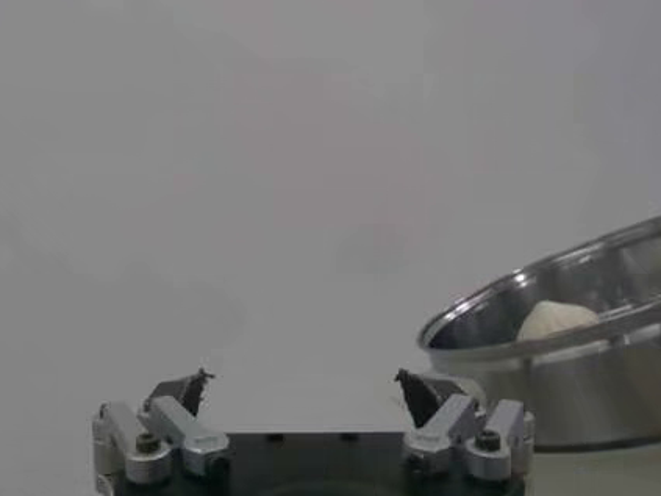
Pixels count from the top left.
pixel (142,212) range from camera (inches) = 24.0
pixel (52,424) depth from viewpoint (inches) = 22.8
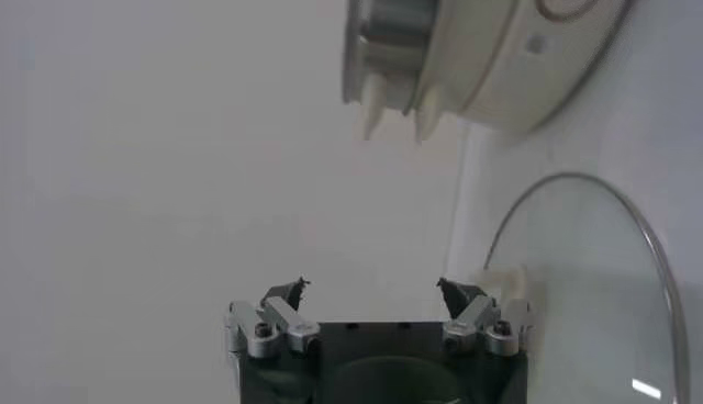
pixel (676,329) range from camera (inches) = 7.7
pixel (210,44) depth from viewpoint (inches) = 25.4
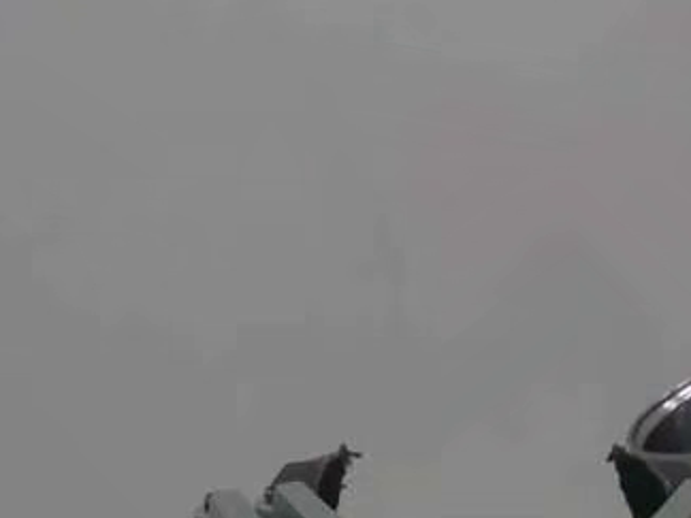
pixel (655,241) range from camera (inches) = 26.1
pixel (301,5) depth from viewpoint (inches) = 26.8
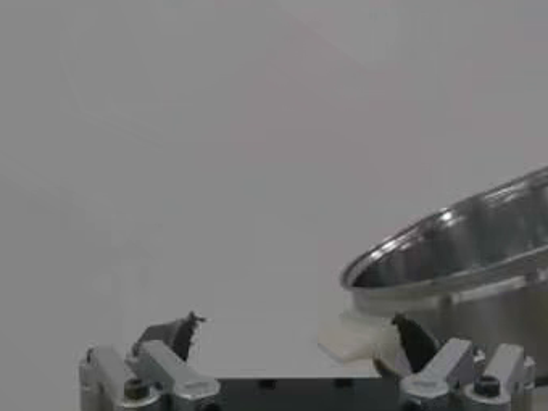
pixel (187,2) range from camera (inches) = 24.8
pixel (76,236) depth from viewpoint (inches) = 23.7
